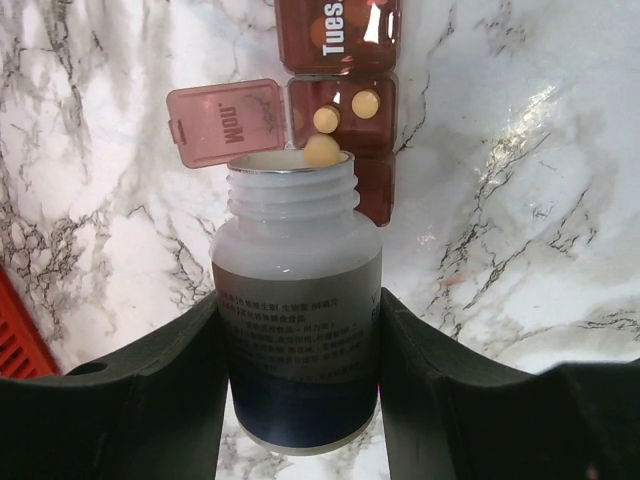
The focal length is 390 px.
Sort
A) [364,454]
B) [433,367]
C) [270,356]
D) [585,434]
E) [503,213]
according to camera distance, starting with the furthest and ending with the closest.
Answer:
[364,454]
[503,213]
[270,356]
[433,367]
[585,434]

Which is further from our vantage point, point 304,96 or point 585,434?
point 304,96

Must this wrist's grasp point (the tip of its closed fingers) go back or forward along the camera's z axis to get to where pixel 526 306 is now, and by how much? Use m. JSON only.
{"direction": "forward", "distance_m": 0.034}

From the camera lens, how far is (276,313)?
98 mm

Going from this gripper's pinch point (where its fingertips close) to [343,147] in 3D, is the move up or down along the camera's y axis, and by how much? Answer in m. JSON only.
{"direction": "up", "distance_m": 0.055}

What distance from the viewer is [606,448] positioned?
3.2cm

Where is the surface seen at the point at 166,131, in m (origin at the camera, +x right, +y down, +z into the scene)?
(-0.075, -0.055, 0.188)

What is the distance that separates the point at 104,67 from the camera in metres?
0.179

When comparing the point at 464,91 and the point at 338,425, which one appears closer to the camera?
the point at 338,425

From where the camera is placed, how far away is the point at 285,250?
9.5cm

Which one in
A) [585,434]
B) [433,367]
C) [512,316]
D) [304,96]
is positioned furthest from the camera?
[512,316]

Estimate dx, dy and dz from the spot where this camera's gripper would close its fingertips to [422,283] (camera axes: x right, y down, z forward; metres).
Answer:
(0.056, 0.000, 0.044)

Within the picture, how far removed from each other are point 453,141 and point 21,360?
36.9 cm

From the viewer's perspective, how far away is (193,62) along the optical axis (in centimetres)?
16.5

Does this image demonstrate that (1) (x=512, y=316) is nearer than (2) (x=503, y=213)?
No

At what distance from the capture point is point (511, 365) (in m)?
0.205

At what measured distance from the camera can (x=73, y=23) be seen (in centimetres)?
17.1

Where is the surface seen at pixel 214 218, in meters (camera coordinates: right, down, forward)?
(-0.058, -0.014, 0.209)

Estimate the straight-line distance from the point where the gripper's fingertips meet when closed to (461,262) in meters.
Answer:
0.078

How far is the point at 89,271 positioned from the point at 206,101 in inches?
7.69

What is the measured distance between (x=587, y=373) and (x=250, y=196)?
0.254 feet

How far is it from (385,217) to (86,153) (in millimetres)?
168

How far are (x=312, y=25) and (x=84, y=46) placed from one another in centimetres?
11.9

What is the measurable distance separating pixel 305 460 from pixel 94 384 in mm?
316

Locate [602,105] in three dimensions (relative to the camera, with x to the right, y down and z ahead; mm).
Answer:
(95, -47, 131)

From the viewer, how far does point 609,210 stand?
0.149 metres

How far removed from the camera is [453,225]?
171mm
